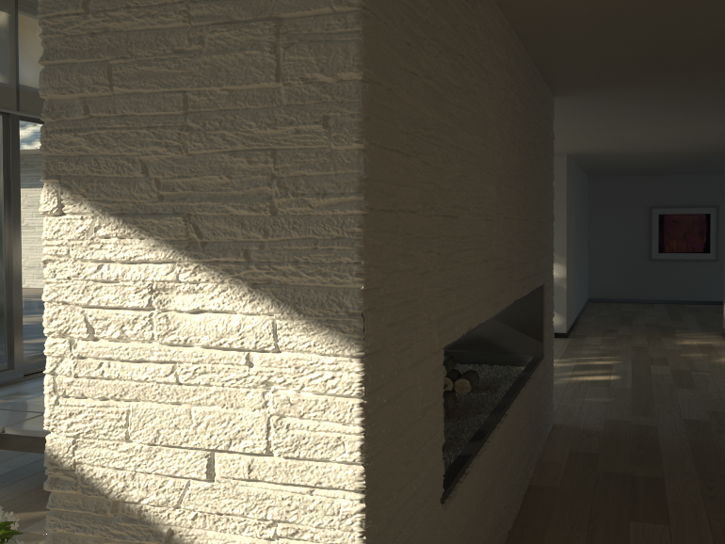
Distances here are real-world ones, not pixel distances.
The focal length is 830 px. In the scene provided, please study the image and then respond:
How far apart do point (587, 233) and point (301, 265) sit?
11.8 metres

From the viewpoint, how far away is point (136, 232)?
161cm

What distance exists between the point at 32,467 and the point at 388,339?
3140 mm

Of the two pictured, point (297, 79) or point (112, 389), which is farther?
point (112, 389)

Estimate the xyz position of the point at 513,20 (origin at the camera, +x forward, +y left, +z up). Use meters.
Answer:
(3.11, -0.56, 0.94)

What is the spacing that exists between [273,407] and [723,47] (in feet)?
9.78

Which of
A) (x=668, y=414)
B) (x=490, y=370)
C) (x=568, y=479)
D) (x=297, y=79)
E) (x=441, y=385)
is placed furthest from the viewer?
(x=668, y=414)

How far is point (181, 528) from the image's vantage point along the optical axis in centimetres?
162

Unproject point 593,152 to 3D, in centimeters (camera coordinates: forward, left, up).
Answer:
(883, -242, 125)

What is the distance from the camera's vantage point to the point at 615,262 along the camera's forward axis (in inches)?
515

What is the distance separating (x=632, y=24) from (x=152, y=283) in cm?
236

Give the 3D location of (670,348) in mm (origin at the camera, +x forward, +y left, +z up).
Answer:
(8182, -2966, -736)

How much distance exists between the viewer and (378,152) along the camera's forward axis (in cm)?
155

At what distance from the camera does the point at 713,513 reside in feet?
11.5

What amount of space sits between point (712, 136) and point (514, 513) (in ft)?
16.4

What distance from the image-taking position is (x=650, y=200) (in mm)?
12880

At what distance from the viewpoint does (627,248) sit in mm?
13020

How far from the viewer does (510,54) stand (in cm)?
318

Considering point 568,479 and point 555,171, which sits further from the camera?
point 555,171

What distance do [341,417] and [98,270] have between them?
0.57 meters

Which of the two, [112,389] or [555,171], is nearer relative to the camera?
[112,389]

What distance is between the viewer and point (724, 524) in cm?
339

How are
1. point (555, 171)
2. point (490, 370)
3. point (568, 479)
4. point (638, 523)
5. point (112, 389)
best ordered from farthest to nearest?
point (555, 171) > point (490, 370) > point (568, 479) > point (638, 523) > point (112, 389)
